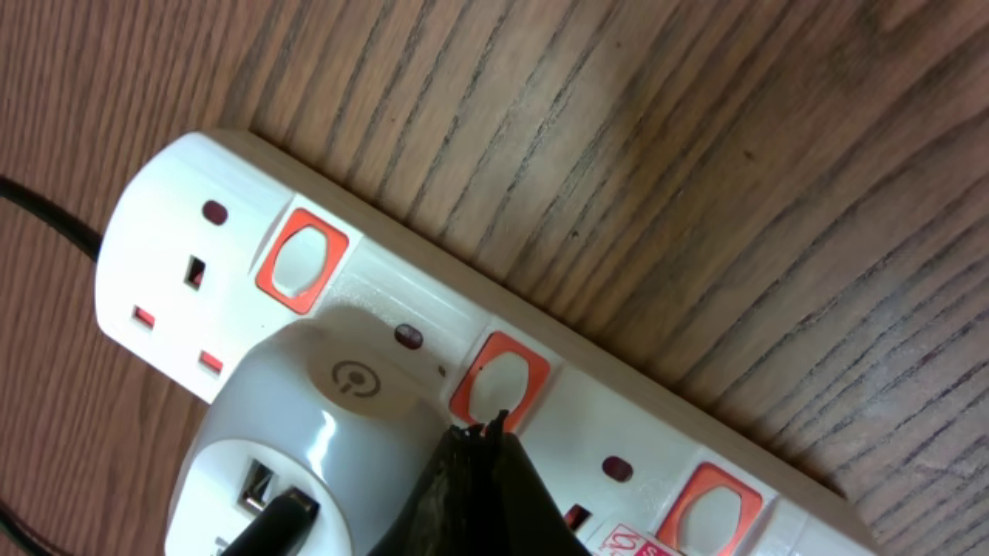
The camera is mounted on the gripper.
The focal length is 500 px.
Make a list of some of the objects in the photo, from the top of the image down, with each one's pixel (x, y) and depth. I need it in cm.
- white power strip: [221, 241], 11.7 cm
- white plug adapter: [312, 410], 8.4 cm

